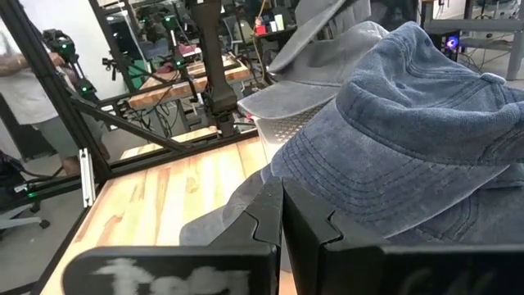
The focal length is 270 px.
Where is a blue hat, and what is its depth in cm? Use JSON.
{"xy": [415, 135], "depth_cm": 17.1}
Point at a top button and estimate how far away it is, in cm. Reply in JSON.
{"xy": [486, 77], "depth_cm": 20.0}
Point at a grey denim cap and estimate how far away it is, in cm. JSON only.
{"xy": [319, 70], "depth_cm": 32.7}
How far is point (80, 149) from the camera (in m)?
0.693
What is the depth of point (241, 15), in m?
3.740
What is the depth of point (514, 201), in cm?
19.2
